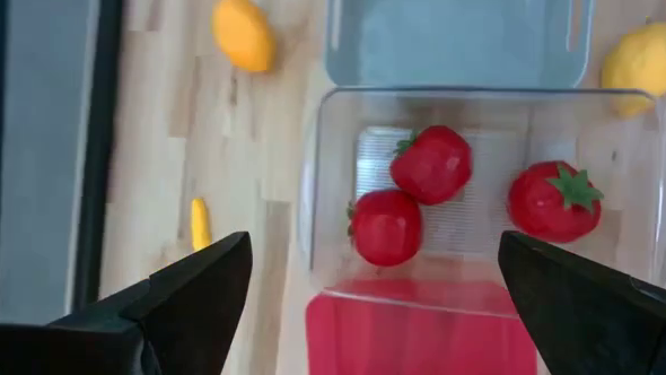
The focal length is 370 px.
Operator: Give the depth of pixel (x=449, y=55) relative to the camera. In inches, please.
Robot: 13.6
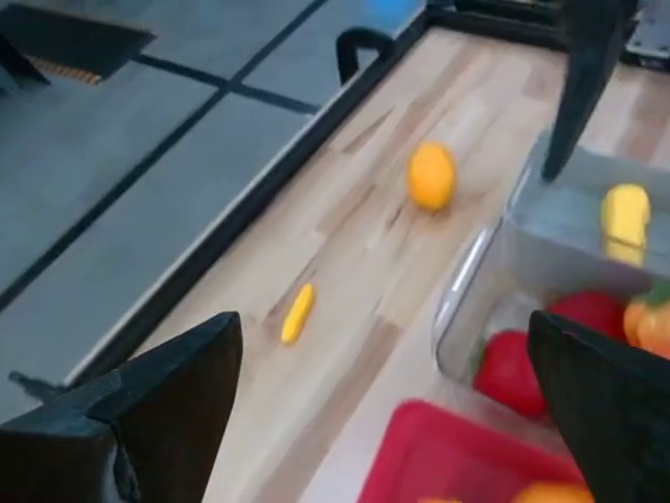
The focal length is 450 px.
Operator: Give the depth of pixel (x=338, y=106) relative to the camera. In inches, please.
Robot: 24.3
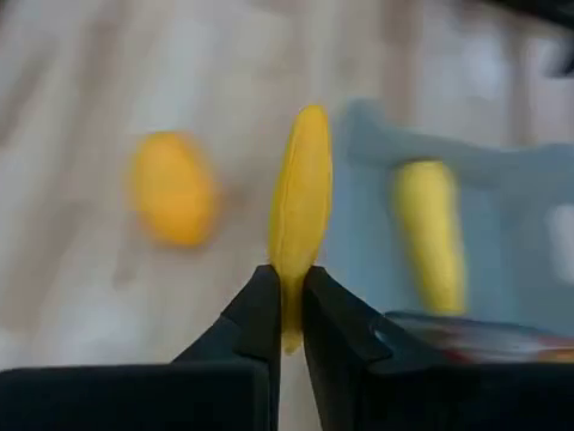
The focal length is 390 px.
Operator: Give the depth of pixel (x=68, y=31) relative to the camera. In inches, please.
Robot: 11.4
